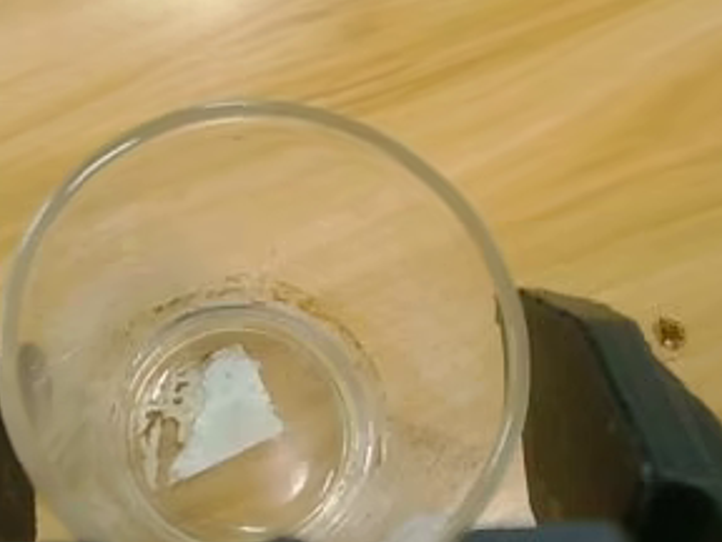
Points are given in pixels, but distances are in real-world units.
1. How distant is the point at <575, 146> from the point at <394, 106>?
2.1 inches.
2. How distant is the point at <700, 146> from the point at <404, 43>?
3.6 inches.
3. How distant is the point at <600, 101> from the point at <600, 284>?
2.2 inches.
4. Is the point at <394, 106> more than 20 inches from where the picture was taken?
No.
5. What is the depth value of the point at <700, 146>?
9.5 inches.
6. What's the distance from my viewpoint to the point at <600, 101>?
9.4 inches.
7. Find the distance between the point at <502, 159> and the camera.
8.8 inches.
8. The point at <575, 146> — depth?
9.1 inches.
